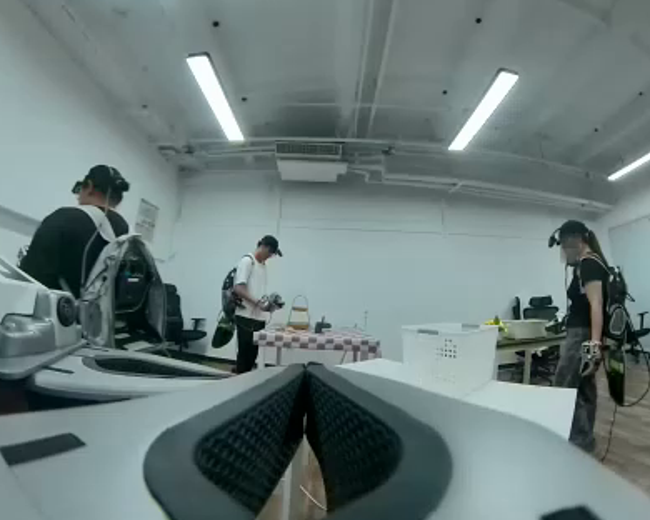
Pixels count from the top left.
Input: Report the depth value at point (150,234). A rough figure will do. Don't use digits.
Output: two hundred ninety-nine centimetres
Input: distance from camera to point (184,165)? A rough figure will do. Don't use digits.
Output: three hundred forty-seven centimetres
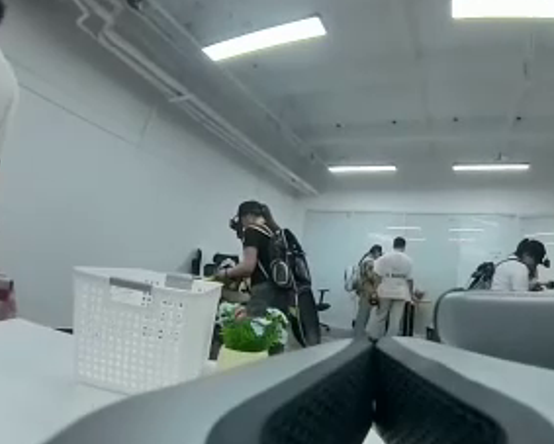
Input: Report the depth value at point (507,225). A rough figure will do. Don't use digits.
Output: three hundred ninety-six centimetres
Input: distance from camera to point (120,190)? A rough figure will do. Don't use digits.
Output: three hundred twenty-six centimetres
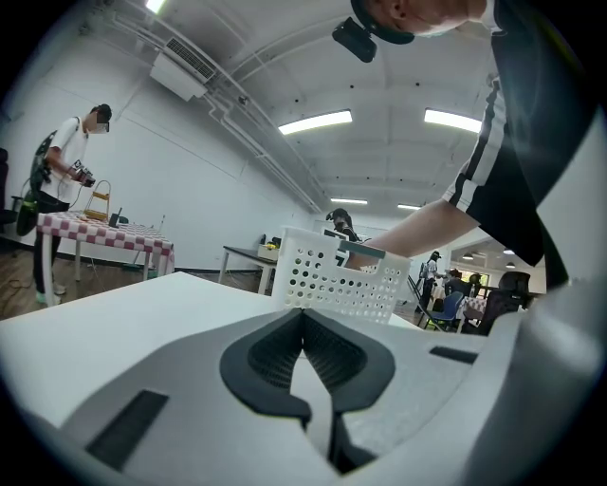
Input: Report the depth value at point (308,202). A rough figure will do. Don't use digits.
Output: four hundred ninety-four centimetres
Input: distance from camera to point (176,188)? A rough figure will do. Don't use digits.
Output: one hundred eighty-four centimetres
